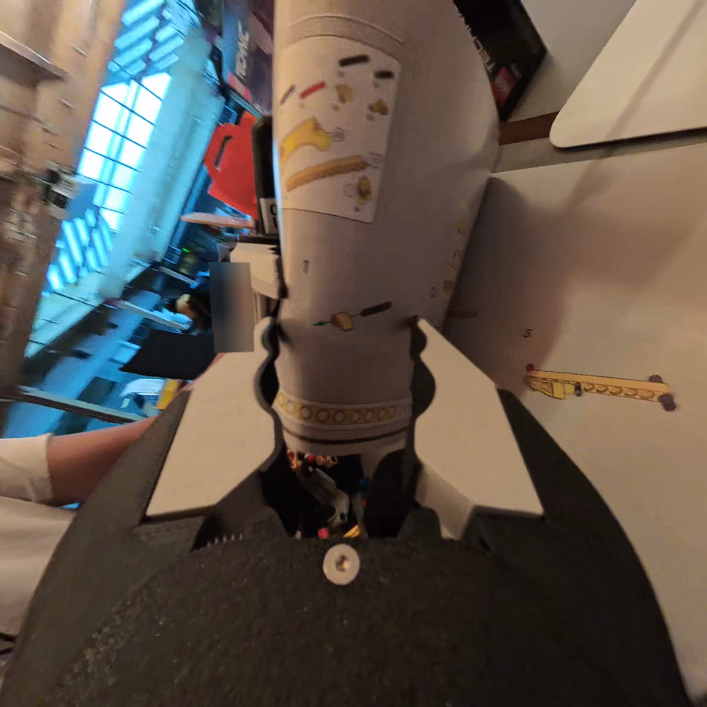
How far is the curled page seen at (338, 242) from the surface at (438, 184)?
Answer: 4.9 centimetres
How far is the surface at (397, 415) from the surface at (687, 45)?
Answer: 24.9 centimetres
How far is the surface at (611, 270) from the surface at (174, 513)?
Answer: 20.2 centimetres
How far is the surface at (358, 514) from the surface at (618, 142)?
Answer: 28.4 centimetres
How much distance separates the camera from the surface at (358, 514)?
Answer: 22.3 centimetres
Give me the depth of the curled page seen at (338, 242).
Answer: 12.0 centimetres
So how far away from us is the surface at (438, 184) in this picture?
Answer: 12.7 centimetres
